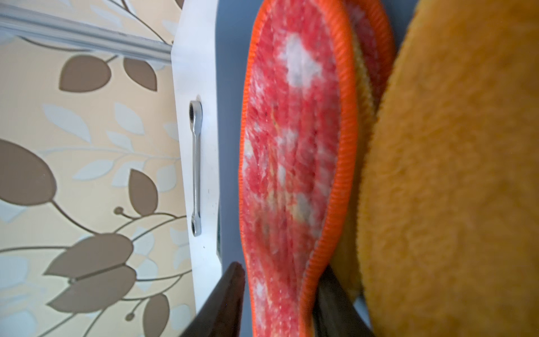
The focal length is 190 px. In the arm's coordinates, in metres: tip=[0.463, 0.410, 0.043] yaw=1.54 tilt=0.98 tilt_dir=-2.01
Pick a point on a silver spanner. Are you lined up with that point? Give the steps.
Silver spanner: pixel (195, 107)
Where the gripper would land if lowered straight down: (274, 272)
Gap right in the picture ≈ -0.215 m
Gap up in the picture ≈ 0.104 m
Picture right, in the arm's axes = (cos(yaw), sin(yaw)) = (cos(1.54), sin(1.54)) = (0.031, 1.000)
Picture up, in the arm's axes = (-sin(yaw), cos(yaw)) = (-1.000, 0.031)
Move = gap right * picture right + gap up * picture up = -0.215 * (0.031, 1.000) + 0.104 * (-1.000, 0.031) = (-0.111, -0.212) m
Goal = tip + move = (0.463, 0.410) + (-0.111, -0.212) = (0.352, 0.198) m
Length of the move = sqrt((-0.111)^2 + (-0.212)^2) = 0.239 m
Lined up (within 0.02 m)? 0.239 >= 0.02, so no
